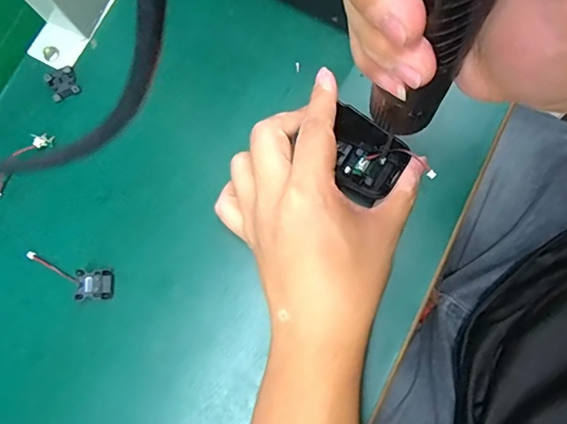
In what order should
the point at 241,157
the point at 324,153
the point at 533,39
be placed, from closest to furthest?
the point at 533,39 → the point at 324,153 → the point at 241,157

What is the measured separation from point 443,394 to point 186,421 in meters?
0.226

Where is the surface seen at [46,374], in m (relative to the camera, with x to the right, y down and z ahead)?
(-0.162, 0.111, 0.331)

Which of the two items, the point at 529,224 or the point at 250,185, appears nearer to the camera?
the point at 250,185

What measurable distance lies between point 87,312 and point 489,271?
34.5 cm

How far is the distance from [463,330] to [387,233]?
0.202m

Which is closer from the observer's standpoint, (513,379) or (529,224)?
(513,379)

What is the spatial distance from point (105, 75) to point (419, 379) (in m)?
0.363

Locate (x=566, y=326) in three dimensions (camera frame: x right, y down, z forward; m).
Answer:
(0.196, 0.079, 0.336)

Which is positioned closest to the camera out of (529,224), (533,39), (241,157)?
(533,39)

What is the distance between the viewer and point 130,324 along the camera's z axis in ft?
1.094

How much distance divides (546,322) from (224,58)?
0.307 m

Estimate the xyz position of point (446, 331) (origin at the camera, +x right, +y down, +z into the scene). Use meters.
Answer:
(0.147, 0.108, 0.438)

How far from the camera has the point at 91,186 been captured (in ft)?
1.134

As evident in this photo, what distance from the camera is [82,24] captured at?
35.1cm

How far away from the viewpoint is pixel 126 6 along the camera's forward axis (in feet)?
1.219

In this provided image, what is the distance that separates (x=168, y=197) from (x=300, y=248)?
4.75 inches

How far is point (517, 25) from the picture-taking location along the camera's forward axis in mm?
158

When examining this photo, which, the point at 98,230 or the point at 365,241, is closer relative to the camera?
the point at 365,241

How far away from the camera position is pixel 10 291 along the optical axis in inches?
13.53

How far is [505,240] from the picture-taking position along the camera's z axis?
17.58 inches

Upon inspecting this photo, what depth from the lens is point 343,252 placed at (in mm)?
268

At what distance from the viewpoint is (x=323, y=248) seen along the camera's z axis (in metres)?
0.264
